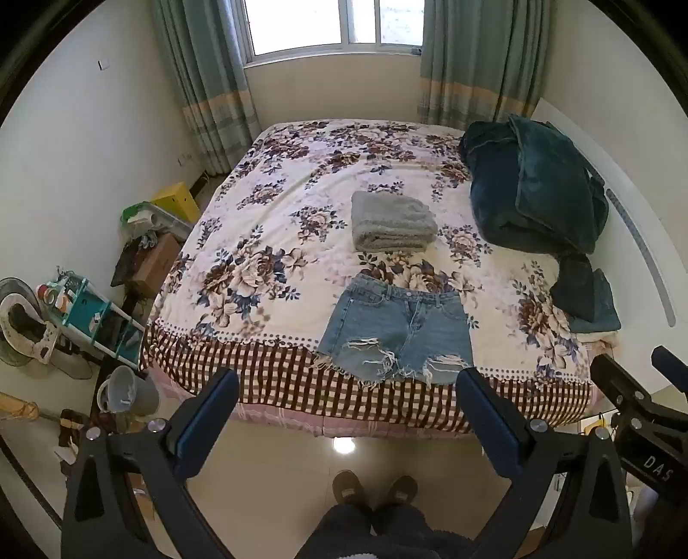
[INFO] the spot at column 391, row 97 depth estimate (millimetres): 1520
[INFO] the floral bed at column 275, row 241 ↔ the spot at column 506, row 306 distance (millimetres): 881
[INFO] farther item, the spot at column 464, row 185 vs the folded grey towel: spot at column 464, row 185
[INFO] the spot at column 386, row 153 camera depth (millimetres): 1266
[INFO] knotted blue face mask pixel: no knotted blue face mask visible
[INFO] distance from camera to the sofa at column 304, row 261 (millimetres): no sofa in view
